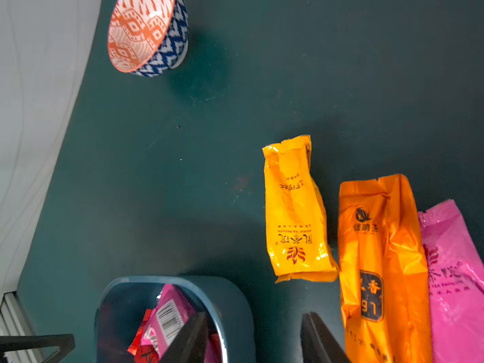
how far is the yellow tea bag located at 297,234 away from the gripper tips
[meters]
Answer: 0.098
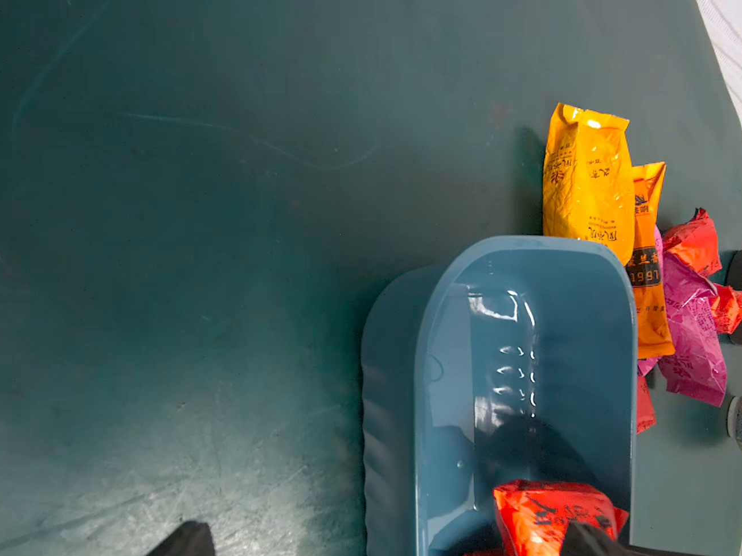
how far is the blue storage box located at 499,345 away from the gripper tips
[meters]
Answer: 0.170
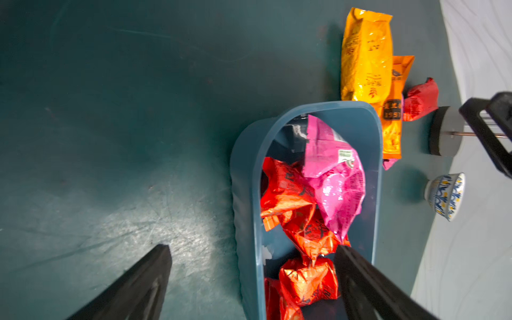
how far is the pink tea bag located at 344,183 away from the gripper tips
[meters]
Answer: 0.120
